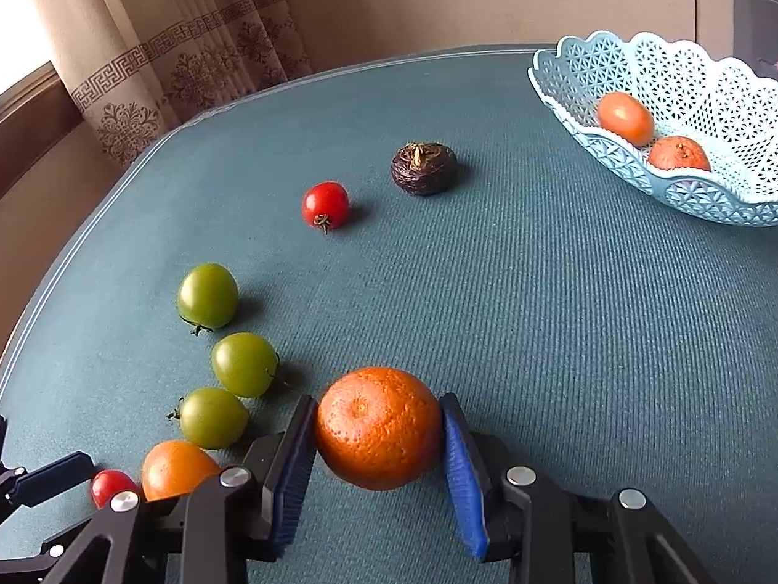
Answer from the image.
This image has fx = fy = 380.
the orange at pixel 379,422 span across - 1.5 in
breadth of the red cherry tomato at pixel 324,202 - 1.1 in
